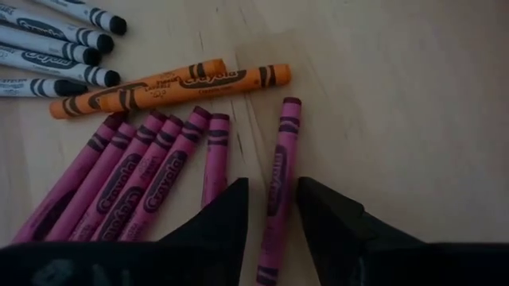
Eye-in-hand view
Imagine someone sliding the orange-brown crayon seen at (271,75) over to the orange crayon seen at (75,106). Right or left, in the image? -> left
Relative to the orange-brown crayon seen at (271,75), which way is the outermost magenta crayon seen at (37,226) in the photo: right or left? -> left
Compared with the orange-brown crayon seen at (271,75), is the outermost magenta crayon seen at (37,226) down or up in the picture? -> down
